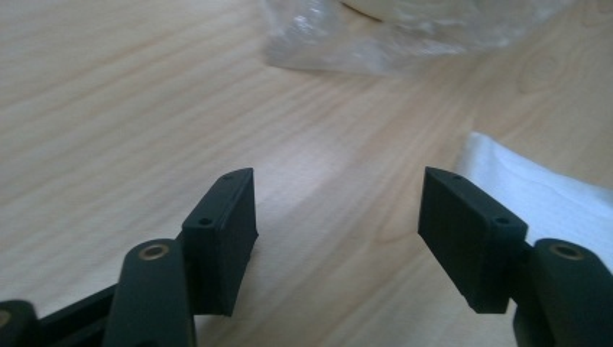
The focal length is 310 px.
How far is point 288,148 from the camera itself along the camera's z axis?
5.32 inches

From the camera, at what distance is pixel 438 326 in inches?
4.59

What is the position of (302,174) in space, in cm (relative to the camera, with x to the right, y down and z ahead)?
(-0.2, 0.0, 13.1)

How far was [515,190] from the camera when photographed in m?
0.145

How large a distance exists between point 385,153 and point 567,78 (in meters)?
0.141

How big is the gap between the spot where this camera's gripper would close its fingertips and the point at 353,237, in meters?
0.023

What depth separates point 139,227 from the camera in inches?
4.39

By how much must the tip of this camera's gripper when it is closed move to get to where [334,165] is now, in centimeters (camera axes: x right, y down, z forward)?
(0.2, -1.1, 2.2)

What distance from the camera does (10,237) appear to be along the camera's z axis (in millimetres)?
103

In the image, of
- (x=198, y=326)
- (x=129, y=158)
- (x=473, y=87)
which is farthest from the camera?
(x=473, y=87)

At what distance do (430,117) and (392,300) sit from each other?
90 mm

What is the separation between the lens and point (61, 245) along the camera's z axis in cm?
10.5

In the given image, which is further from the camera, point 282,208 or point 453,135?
point 453,135

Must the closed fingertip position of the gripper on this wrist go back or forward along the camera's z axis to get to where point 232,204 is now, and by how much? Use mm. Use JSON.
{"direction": "back", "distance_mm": 38}

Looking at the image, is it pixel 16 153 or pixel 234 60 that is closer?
pixel 16 153

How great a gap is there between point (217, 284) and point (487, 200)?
67 mm

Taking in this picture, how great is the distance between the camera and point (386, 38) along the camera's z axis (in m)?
0.150

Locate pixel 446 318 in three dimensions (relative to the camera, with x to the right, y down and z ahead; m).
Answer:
(0.053, 0.055, 0.118)

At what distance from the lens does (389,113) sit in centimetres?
15.3

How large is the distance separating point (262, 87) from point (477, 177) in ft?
0.352

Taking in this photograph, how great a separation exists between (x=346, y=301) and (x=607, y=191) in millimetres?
147

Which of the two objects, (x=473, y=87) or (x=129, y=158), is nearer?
(x=129, y=158)

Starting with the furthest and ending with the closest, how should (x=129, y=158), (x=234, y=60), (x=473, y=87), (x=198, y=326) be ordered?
(x=473, y=87) → (x=234, y=60) → (x=129, y=158) → (x=198, y=326)

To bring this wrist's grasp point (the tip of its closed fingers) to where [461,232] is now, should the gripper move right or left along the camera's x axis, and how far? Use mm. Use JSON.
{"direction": "right", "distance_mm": 29}

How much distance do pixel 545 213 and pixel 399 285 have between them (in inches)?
3.21

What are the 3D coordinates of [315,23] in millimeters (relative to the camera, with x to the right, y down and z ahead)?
(4, -66, 139)

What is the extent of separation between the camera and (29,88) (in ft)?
0.410
